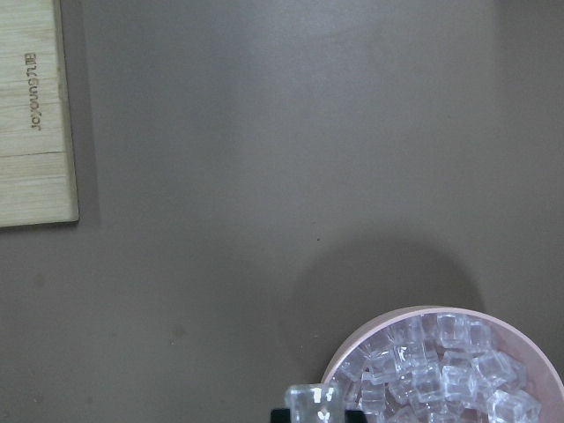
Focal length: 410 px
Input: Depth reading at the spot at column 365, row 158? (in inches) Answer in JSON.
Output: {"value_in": 15.4}
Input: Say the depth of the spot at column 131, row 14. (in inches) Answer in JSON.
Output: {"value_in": 15.2}
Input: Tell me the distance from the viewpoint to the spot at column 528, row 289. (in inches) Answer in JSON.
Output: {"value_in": 15.7}
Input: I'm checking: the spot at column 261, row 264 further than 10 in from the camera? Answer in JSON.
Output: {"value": true}
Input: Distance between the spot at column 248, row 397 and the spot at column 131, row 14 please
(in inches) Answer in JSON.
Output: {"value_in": 15.1}
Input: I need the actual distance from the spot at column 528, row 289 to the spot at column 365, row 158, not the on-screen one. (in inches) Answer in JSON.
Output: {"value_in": 8.1}
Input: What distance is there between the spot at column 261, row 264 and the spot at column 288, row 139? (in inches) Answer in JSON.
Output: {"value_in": 4.9}
